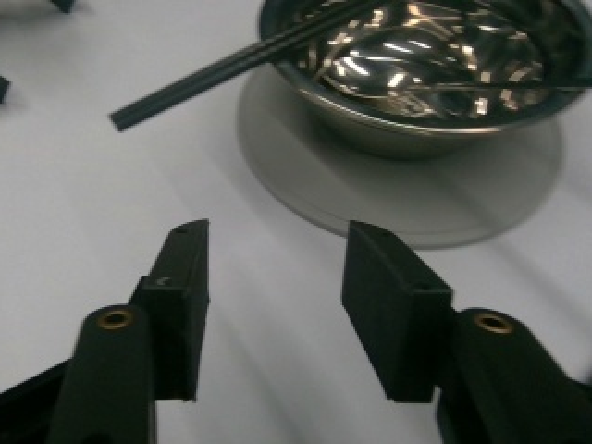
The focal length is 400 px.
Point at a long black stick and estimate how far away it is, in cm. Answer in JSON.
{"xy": [217, 69], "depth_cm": 15.3}
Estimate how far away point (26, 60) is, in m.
0.259
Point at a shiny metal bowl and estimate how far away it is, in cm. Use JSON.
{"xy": [441, 76], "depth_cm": 20.8}
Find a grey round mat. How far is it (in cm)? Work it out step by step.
Location: (404, 197)
Opposite edges: (237, 139), (548, 194)
Apparent size = sqrt((548 - 237)^2 + (194 - 139)^2) = 316 px
Actual size ≈ 14.3 cm
Distance = focal length * actual size / apparent size = 400 * 14.3 / 316 = 18.1 cm
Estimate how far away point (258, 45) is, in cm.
15.9
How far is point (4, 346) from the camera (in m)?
0.157
